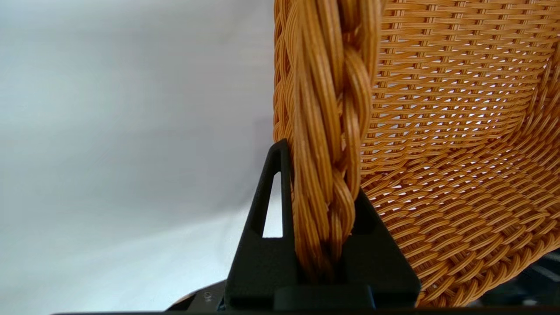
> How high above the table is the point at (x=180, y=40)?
0.0 inches.
